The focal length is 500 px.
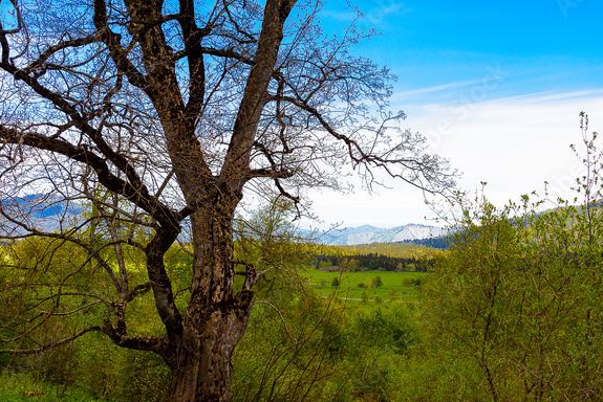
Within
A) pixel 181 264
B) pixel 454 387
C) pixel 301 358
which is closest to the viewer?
pixel 301 358

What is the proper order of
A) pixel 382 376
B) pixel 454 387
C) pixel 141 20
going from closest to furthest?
pixel 141 20
pixel 454 387
pixel 382 376

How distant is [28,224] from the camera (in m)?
5.05

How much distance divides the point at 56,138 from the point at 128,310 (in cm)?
1369

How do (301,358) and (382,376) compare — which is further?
(382,376)

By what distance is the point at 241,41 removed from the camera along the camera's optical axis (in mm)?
7552

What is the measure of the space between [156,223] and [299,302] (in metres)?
6.06

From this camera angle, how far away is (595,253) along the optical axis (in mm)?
8266

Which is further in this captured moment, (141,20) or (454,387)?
(454,387)

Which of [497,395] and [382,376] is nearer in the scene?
[497,395]

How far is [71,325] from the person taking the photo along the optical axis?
44.3 ft

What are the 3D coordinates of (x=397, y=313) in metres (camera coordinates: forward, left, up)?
(35.26, -6.73, -7.70)

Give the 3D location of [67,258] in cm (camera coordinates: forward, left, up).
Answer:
(932, 414, -98)

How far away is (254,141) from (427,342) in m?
13.7

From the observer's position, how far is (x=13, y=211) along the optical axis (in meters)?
4.77

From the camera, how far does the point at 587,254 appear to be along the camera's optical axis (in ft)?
27.0

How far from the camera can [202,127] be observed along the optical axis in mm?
6375

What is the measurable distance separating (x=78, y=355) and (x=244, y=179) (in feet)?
44.1

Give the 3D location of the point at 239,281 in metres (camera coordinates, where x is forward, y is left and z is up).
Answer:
(16.29, 1.92, -2.48)

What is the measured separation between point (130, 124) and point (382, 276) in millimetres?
25677

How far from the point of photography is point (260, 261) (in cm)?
818

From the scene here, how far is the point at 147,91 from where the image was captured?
600 cm

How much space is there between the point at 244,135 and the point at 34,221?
3061 millimetres
